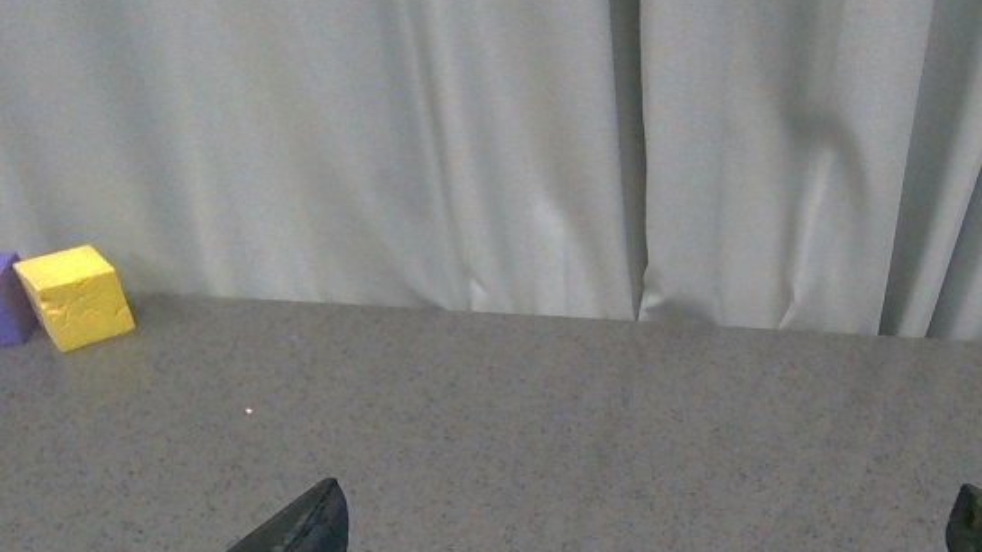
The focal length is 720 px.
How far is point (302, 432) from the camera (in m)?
0.53
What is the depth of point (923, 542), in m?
0.48
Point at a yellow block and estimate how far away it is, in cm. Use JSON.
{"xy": [73, 293], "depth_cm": 58.4}
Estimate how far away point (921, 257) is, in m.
0.66
